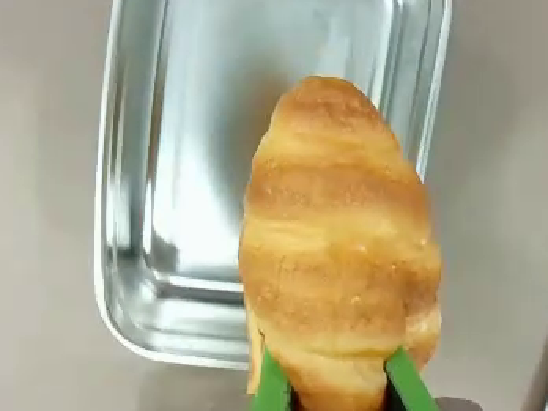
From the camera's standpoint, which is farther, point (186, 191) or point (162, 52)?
point (186, 191)

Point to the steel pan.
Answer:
(262, 122)

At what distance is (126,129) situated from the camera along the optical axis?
0.771ft

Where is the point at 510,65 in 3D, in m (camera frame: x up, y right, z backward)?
(0.071, 0.118, -0.262)

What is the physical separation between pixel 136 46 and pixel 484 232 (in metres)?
0.198

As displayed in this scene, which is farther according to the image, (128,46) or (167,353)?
(167,353)

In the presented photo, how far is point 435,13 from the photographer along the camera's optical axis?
204 millimetres

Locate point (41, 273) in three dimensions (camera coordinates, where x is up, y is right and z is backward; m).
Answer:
(-0.035, -0.123, -0.283)

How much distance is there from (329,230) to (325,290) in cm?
1.3

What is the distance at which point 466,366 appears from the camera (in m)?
0.315

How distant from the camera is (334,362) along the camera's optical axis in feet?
0.394

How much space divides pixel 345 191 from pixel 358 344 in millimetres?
33

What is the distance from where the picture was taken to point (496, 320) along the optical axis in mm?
307

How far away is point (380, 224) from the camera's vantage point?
122 millimetres

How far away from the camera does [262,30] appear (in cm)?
25.0

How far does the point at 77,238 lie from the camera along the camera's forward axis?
279 millimetres

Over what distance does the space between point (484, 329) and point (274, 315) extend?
225mm

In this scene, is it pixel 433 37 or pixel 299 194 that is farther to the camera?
pixel 433 37
